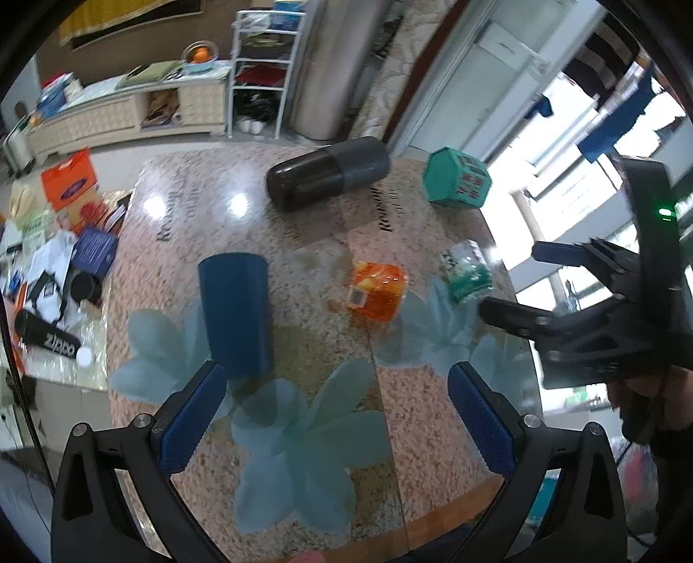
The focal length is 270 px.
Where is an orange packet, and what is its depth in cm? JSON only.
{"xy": [377, 292], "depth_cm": 27.5}
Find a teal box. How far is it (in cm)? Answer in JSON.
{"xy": [457, 178], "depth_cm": 37.2}
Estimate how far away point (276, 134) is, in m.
1.408
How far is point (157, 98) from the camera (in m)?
1.047
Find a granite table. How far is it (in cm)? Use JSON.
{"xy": [303, 243], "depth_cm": 34.0}
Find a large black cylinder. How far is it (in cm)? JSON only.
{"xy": [327, 173], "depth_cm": 31.6}
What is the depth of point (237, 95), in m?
1.203
